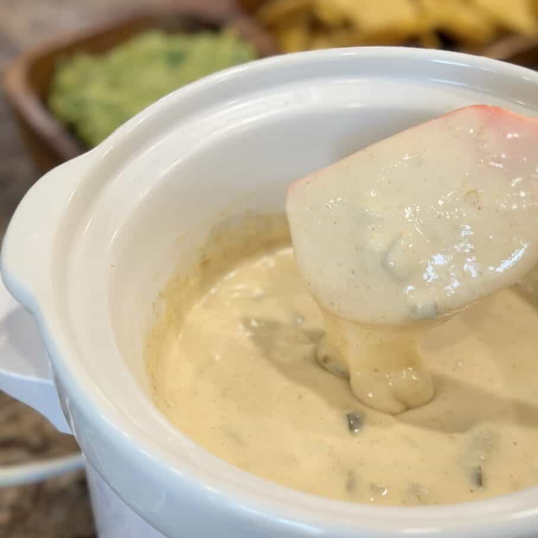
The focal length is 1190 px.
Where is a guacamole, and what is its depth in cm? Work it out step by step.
Location: (137, 77)
Edges: (51, 108), (241, 39)
Apparent size = sqrt((241 - 51)**2 + (108 - 39)**2) = 202 px
Actual size ~ 9.0 cm
Distance = focal length * actual size / apparent size = 1190 * 9.0 / 202 = 53.0 cm
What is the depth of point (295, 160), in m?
0.360
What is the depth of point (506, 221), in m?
0.316
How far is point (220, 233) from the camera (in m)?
0.367
